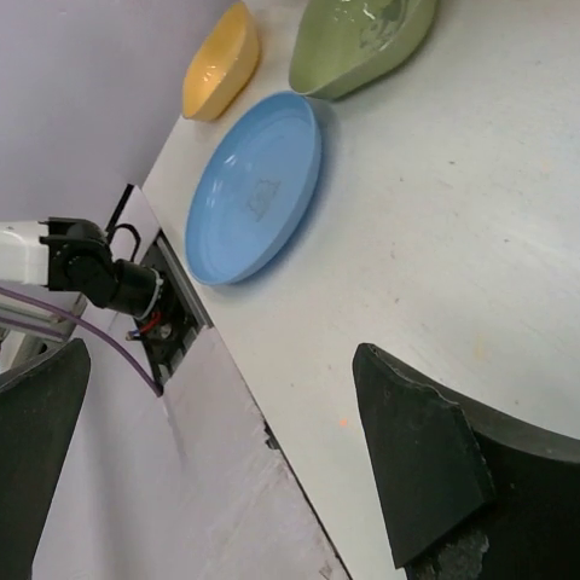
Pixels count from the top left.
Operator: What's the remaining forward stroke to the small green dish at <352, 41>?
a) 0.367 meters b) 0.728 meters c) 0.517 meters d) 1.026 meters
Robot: a
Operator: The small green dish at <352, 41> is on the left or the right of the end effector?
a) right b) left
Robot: a
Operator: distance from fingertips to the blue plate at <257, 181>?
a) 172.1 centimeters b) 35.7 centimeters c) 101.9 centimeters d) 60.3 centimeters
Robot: b
